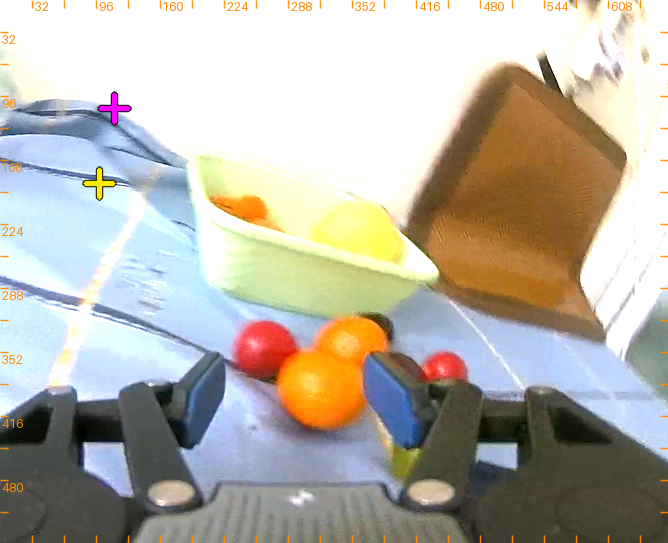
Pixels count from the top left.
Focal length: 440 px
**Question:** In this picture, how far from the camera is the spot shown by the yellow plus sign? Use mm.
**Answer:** Around 303mm.

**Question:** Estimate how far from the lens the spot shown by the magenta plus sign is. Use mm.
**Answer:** About 365mm from the camera.

